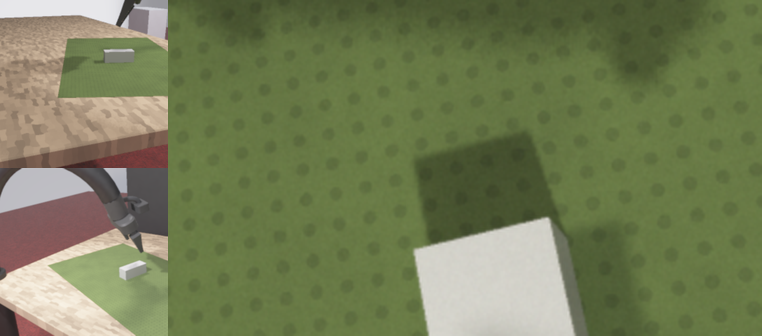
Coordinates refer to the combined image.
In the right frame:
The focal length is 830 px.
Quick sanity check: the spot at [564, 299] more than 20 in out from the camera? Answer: nope
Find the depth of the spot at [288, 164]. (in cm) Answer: approx. 23.2 cm
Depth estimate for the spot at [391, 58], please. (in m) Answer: approx. 0.232 m
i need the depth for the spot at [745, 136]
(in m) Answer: approx. 0.203 m
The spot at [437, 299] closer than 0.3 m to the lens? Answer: yep
